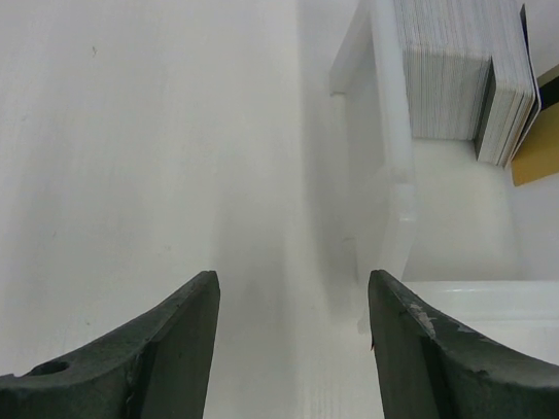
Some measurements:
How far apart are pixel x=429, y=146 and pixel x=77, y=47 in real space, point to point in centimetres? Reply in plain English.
About 20.8 cm, straight-line.
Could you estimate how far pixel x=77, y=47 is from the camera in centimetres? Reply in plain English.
I'd estimate 25.2 cm.
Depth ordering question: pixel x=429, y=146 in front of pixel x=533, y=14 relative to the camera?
No.
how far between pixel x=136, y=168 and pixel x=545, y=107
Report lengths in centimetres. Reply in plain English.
About 21.2 cm.
